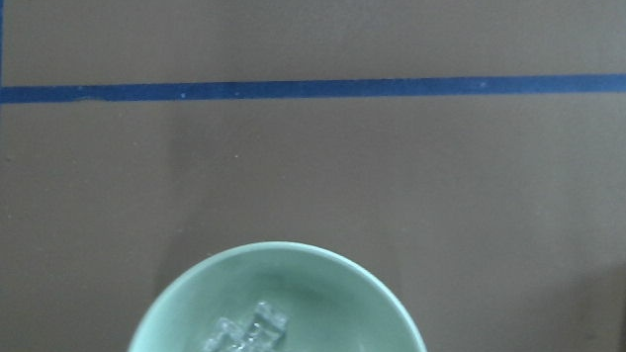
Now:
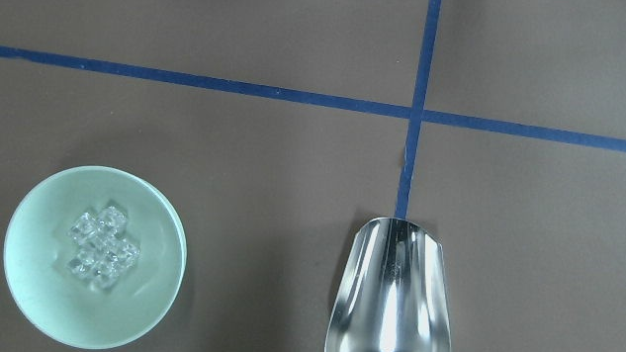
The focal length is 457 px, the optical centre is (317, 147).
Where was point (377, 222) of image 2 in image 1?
out of view
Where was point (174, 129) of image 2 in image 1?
[335, 165]
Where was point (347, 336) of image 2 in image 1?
out of view
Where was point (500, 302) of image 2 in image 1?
out of view
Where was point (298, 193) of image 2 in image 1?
[543, 232]
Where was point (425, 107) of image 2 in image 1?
out of view
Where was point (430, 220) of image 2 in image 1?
out of view
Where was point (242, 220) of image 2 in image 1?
[465, 287]
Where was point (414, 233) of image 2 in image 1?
out of view
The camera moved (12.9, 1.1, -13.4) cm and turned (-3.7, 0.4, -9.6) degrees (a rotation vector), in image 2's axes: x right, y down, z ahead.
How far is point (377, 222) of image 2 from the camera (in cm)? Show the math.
Match in image 1: out of view, so can't triangulate
Depth ≈ 37.6 cm
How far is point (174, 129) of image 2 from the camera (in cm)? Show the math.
Match in image 1: (335, 165)
Lens distortion: small
Corrected for the turn = (335, 165) rotated by (3.7, -0.4, 9.6) degrees = (331, 138)
Shift in x = 331 − 174 = 157 px
Pixels from centre = 331 − 317 = 14 px
Depth = (focal length × move right − pixels from centre × move ahead) / shift = (457 × 12.9 − 14 × (-13.4)) / 157 = (5895.3 − (-187.6)) / 157 = 6082.9 / 157 = 38.7 cm
